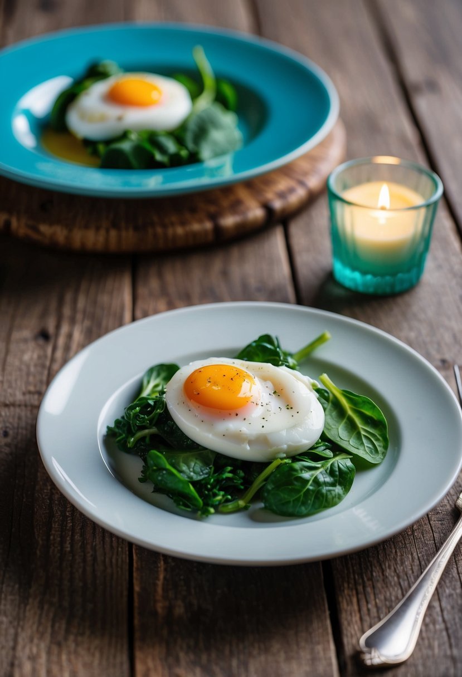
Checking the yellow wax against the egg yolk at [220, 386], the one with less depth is the egg yolk.
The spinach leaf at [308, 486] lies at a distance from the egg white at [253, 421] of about 4.9 cm.
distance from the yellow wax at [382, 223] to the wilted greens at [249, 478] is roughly 24.3 cm
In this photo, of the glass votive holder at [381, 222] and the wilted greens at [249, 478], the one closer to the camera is the wilted greens.
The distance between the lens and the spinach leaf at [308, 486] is 54.0 cm.
